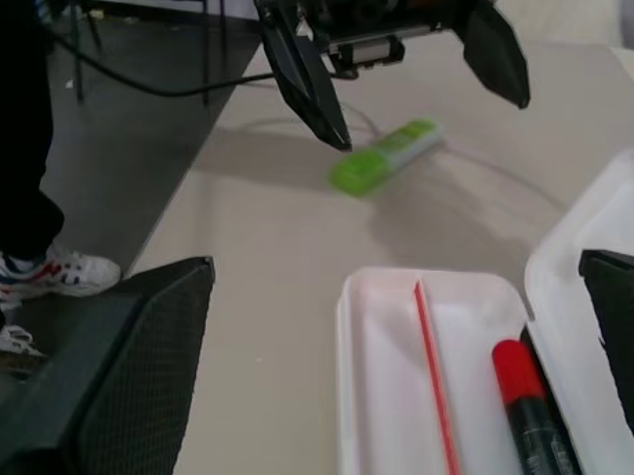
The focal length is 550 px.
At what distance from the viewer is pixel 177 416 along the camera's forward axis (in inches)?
3.28

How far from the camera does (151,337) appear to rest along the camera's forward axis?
0.07 metres

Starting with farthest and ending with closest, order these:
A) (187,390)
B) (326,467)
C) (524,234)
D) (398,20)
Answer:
(524,234), (398,20), (326,467), (187,390)

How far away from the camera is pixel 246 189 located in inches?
14.14

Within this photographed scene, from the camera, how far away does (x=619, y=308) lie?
88 millimetres

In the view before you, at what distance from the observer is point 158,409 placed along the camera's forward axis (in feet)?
0.25

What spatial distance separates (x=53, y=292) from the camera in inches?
49.62

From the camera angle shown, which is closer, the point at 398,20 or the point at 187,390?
the point at 187,390

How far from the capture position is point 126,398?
67 mm

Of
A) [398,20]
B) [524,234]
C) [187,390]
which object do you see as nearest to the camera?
[187,390]

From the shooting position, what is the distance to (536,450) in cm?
20.1

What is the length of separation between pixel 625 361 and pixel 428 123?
0.35 metres

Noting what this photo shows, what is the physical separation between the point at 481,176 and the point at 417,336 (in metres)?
0.17

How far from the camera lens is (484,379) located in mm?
250

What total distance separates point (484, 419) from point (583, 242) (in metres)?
0.09

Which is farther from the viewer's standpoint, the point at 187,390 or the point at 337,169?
the point at 337,169

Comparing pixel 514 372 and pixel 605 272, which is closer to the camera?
pixel 605 272

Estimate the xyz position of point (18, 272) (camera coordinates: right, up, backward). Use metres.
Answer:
(-0.638, -0.075, -1.215)

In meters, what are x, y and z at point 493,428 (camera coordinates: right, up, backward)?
(0.077, -0.083, -0.232)

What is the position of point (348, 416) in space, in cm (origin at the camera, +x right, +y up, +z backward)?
(1.4, -7.5, -22.8)

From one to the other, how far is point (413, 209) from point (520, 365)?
0.14 m

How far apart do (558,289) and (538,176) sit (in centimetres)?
17.4

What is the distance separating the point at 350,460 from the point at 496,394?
0.08 m
